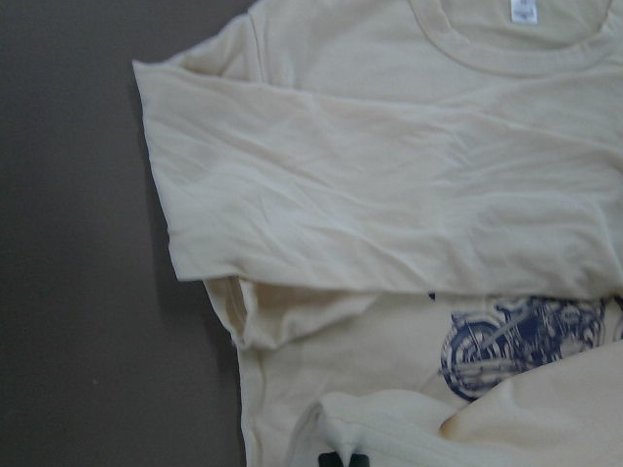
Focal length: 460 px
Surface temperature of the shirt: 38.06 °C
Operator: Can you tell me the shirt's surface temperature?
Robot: The shirt's surface temperature is 38.06 °C.
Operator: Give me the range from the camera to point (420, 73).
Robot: Approximately 34.6 cm.
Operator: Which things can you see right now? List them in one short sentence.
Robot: I can see a cream long-sleeved shirt, a dark grey surface and a small dark tip at the bottom edge.
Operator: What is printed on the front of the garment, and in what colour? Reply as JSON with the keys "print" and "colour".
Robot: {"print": "motorcycle", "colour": "blue"}
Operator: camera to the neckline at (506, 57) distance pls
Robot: Maybe 35.5 cm.
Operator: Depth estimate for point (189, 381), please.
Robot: 29.0 cm, roughly.
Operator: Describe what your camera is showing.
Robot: A pale, long-sleeved top lies on a dark surface with a sleeve folded across its front, partly covering a printed design.
